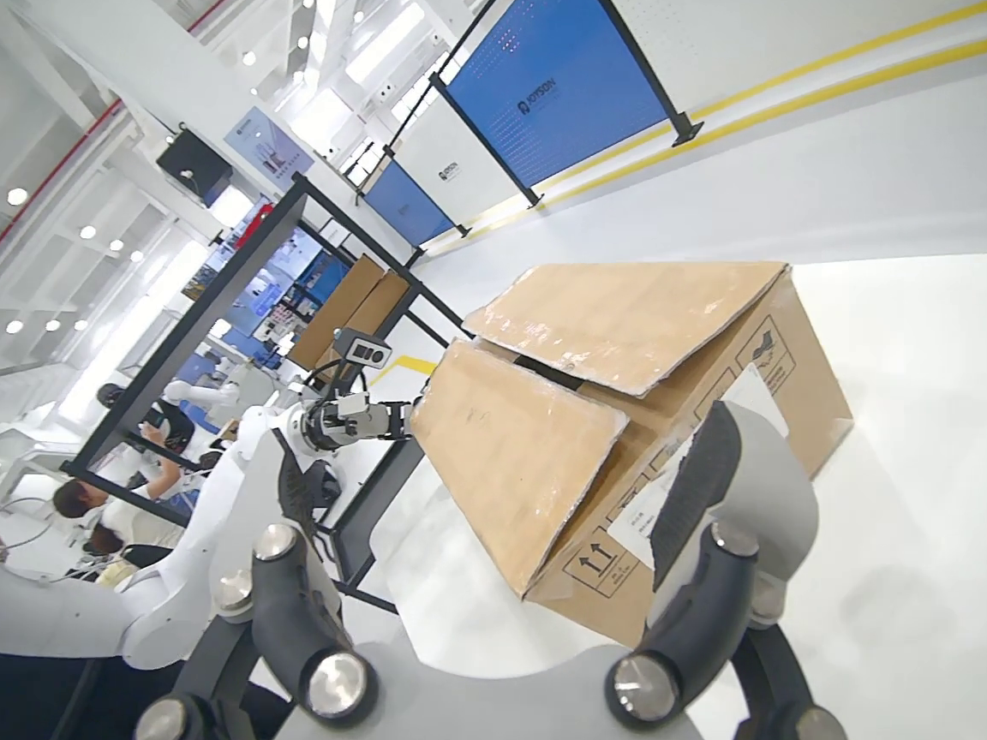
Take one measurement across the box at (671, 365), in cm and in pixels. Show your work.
Physical span ≈ 24.7 cm
Opposite edges: (484, 545), (779, 263)
Span in pixels = √((779 - 484)² + (545 - 263)²) = 408 px
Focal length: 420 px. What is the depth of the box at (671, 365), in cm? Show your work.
Depth = focal length · physical span / span in pixels = 420 · 24.7 / 408 = 25.4 cm
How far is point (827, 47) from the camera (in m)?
1.52
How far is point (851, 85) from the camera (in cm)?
146.3
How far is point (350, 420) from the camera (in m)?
0.49
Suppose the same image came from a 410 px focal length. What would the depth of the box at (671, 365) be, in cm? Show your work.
Depth = focal length · physical span / span in pixels = 410 · 24.7 / 408 = 24.8 cm
